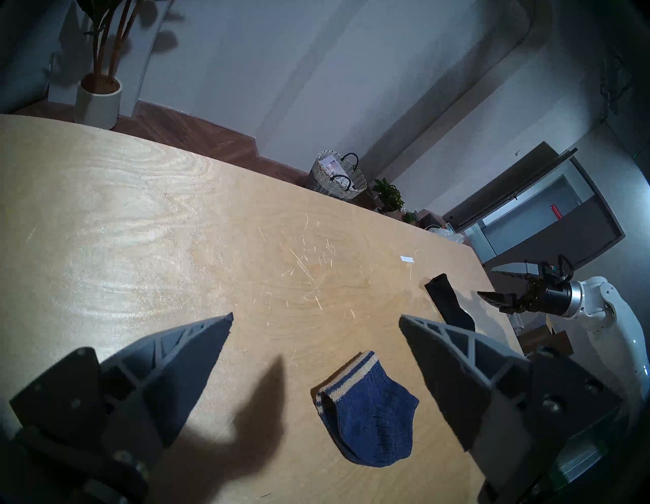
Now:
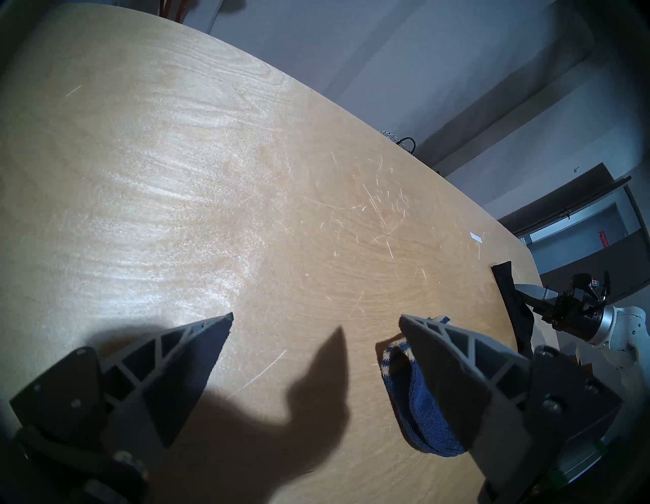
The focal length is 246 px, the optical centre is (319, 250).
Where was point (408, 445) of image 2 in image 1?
[349, 462]
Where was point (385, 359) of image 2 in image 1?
[318, 401]
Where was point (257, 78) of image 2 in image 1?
[183, 174]
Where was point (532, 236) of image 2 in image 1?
[483, 221]
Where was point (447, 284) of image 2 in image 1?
[376, 316]
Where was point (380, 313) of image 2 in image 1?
[312, 363]
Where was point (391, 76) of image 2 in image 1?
[327, 97]
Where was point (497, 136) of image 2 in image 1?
[434, 138]
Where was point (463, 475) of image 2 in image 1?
[410, 477]
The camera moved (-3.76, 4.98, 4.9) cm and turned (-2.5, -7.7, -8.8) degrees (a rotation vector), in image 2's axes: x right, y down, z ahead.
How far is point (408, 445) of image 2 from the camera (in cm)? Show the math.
Same point in image 1: (349, 462)
Lens distortion: too large to triangulate
Depth ≈ 15.3 cm
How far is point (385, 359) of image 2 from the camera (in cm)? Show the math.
Same point in image 1: (318, 401)
Lens distortion: too large to triangulate
Depth ≈ 16.4 cm
